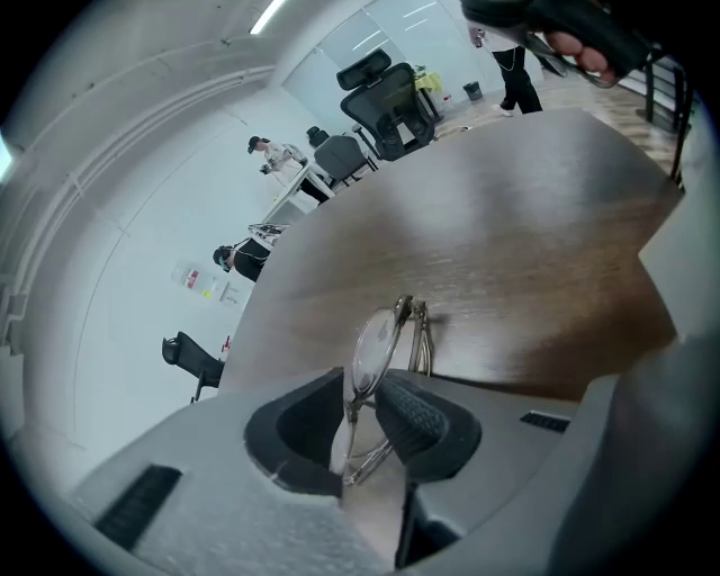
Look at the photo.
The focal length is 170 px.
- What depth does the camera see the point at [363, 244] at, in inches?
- 8.0 in
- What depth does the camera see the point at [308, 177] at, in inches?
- 76.7 in
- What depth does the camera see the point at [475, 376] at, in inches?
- 3.1 in
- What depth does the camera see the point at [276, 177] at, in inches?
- 88.5 in
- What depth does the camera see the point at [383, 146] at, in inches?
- 44.2 in
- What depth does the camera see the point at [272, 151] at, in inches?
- 69.7 in
